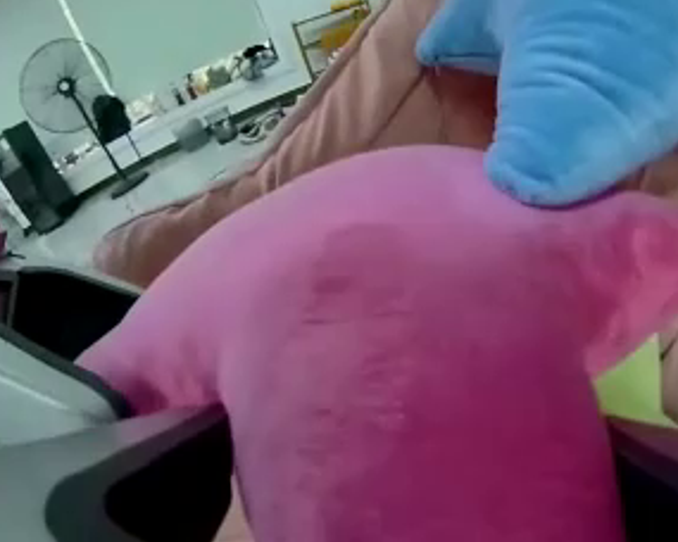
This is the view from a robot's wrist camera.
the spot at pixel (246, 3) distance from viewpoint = 265.3 cm
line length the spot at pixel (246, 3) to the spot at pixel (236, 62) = 53.6 cm
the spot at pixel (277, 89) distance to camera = 296.3 cm
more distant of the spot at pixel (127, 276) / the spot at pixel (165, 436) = the spot at pixel (127, 276)
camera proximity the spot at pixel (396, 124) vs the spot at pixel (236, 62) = the spot at pixel (396, 124)
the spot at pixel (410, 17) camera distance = 29.7 cm
